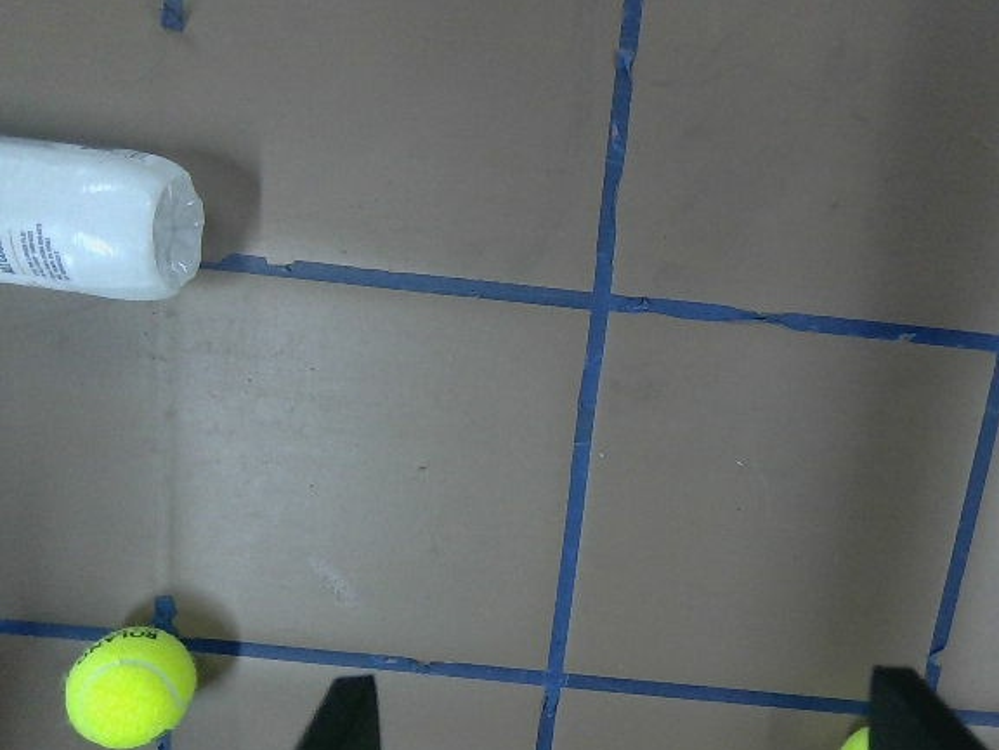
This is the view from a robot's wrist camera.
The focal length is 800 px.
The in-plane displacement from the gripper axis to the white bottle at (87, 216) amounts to 23.5 centimetres left and 12.4 centimetres up.
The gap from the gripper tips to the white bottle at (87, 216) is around 35.2 centimetres.
